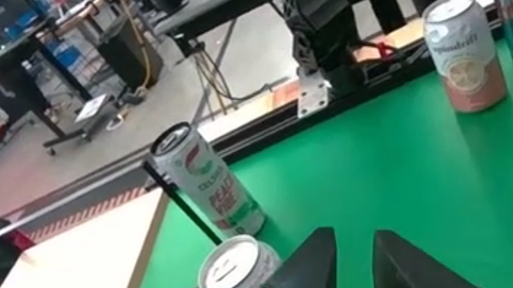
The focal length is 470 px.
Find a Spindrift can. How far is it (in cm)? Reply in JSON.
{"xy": [186, 159], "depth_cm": 49.8}
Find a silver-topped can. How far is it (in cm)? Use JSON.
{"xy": [241, 264], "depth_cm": 35.2}
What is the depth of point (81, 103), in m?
4.537
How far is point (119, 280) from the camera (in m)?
0.375
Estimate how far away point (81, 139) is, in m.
4.181
